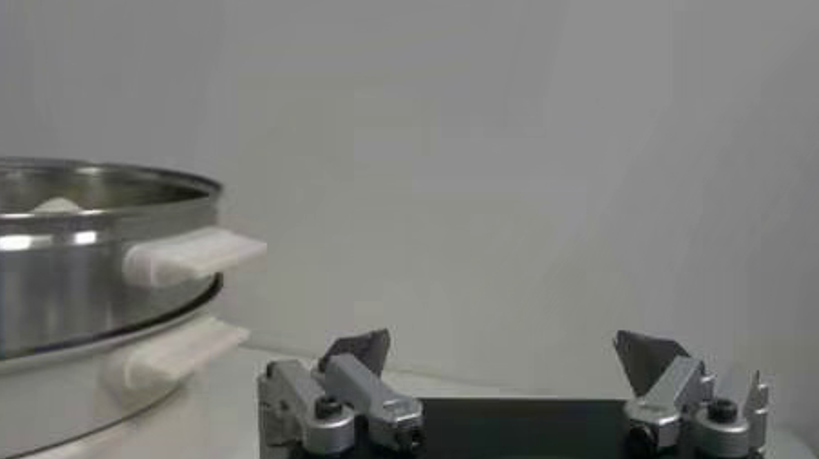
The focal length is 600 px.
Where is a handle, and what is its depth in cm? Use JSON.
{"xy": [182, 258], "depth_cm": 33.9}
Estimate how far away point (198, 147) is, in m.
0.69
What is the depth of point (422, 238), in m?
0.66
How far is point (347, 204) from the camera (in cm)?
66.9
